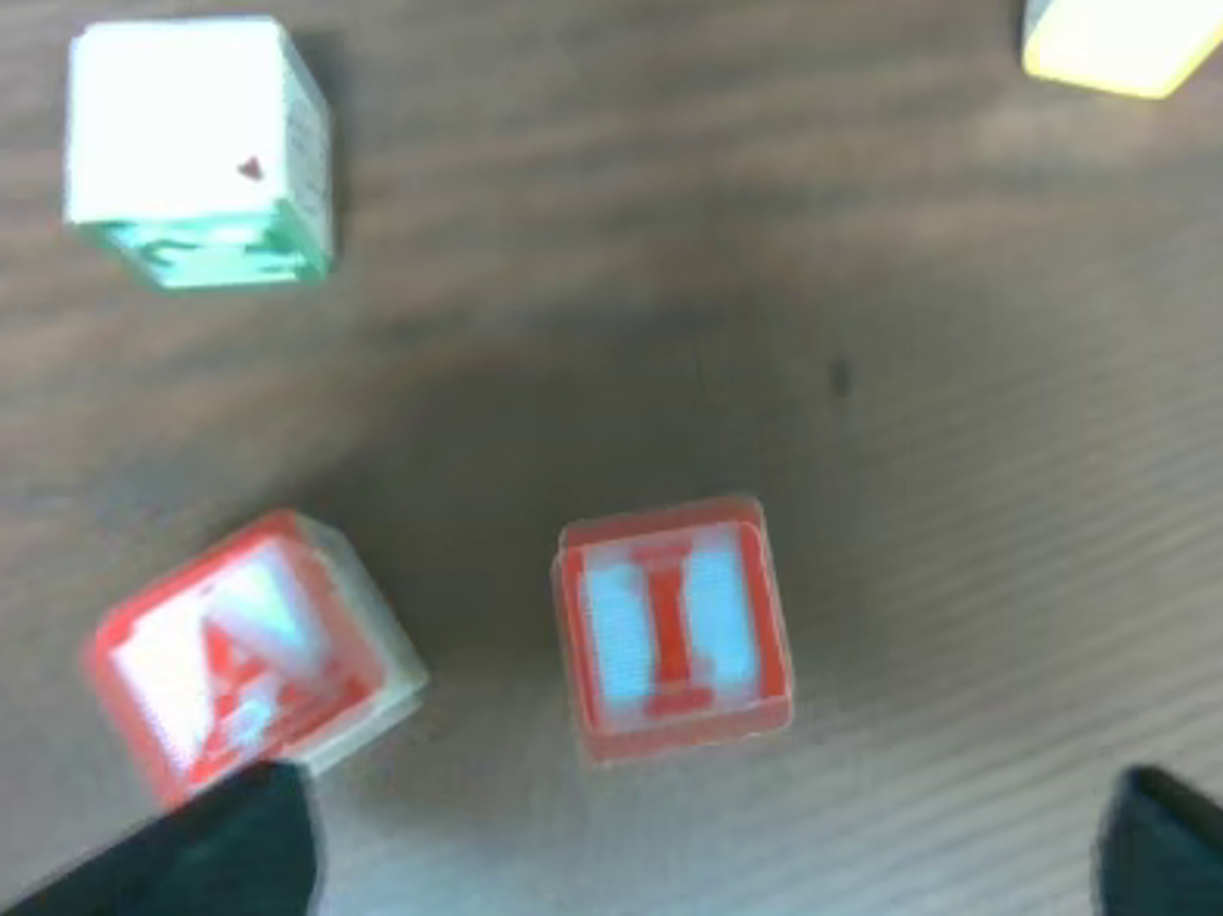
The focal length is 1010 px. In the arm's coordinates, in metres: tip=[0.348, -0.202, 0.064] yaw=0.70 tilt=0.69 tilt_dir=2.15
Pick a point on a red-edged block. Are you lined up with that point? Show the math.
Red-edged block: at (681, 681)
Going straight down, the gripper lands at: (648, 766)
Gap right in the image ≈ 0.002 m
Gap up in the image ≈ 0.014 m
Image right, in the arm's axes = (cos(yaw), sin(yaw)) = (cos(0.70), sin(0.70)) = (0.765, 0.644)
Image up, in the arm's axes = (-sin(yaw), cos(yaw)) = (-0.644, 0.765)
Move = gap right × image right + gap up × image up = 0.002 × (0.765, 0.644) + 0.014 × (-0.644, 0.765) = (-0.007, 0.012) m
New position = tip + move = (0.348, -0.202) + (-0.007, 0.012) = (0.341, -0.190) m
Length of the move = √((-0.007)² + 0.012²) = 0.014 m
Lined up (within 0.02 m)? 0.014 < 0.02, so yes
